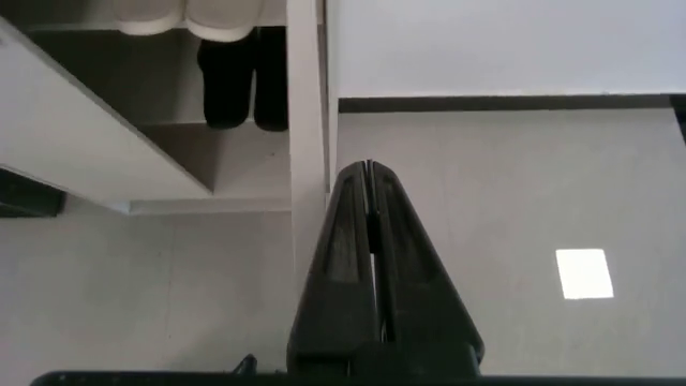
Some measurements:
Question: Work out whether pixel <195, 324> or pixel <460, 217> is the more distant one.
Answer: Pixel <460, 217>.

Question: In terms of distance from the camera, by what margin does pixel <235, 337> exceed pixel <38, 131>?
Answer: About 44.1cm.

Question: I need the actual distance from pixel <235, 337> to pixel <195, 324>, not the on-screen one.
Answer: About 11.2cm.

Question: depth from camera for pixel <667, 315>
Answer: About 101.7cm.

